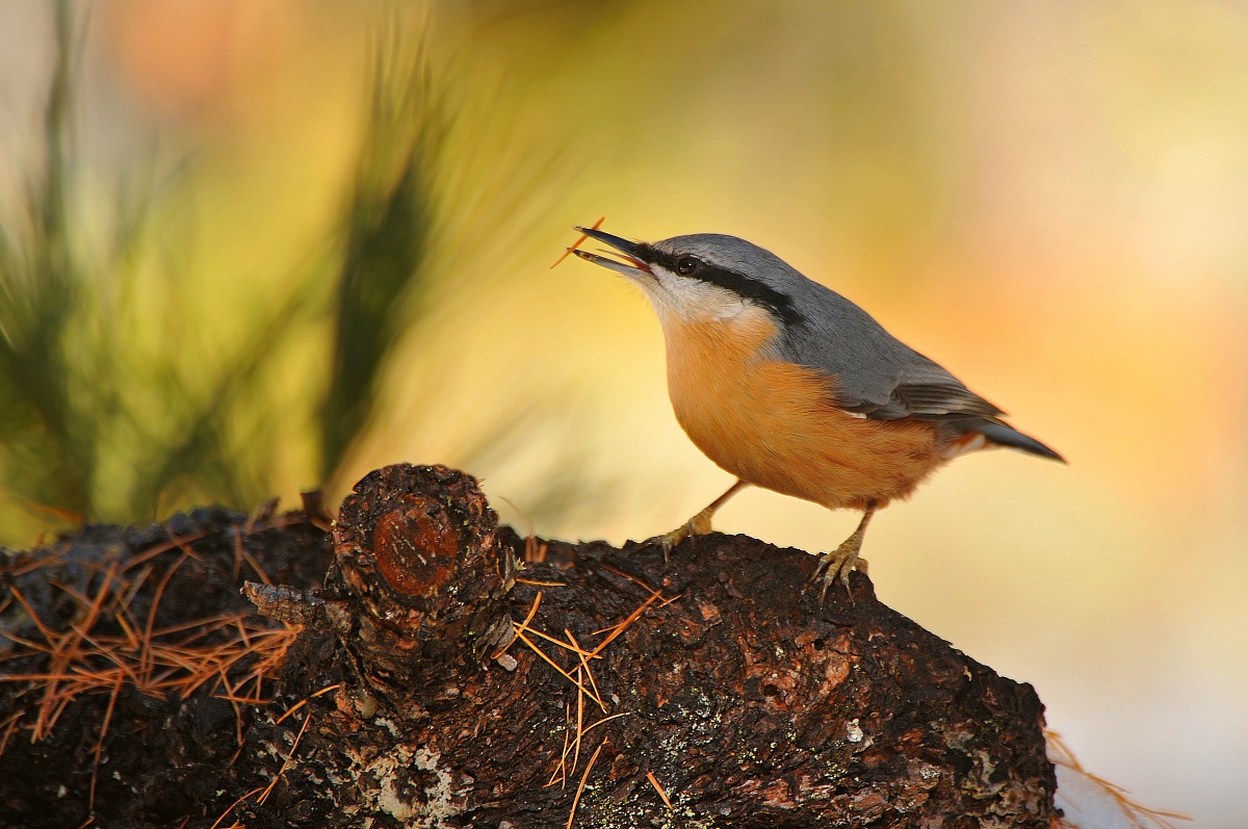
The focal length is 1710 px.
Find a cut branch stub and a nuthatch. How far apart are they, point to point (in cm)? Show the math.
Cut branch stub: pixel (420, 579), depth ≈ 36.4 cm
Nuthatch: pixel (798, 385), depth ≈ 47.2 cm
Offset in the image plane ≈ 10.1 cm
Depth offset = 47.2 - 36.4 = 10.8 cm
Straight-line distance = √(offset in the image plane² + depth offset²) = √(10.1² + 10.8²) = 14.8 cm
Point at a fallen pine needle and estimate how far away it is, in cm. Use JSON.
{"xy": [286, 761], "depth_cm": 39.9}
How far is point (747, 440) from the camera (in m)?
0.47
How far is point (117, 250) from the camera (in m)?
0.45
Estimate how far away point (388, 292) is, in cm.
44.9
